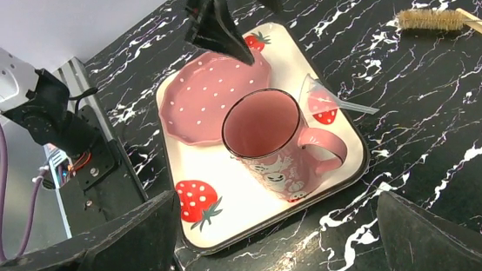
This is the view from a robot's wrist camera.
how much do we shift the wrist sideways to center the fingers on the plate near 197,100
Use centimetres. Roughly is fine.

Approximately 14 cm to the left.

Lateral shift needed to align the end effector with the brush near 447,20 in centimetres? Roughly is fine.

Roughly 23 cm to the right.

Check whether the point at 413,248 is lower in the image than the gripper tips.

Yes.

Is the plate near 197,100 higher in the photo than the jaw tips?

Yes.

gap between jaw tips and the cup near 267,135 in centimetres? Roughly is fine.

The fingertips are 25 cm from the cup near 267,135.

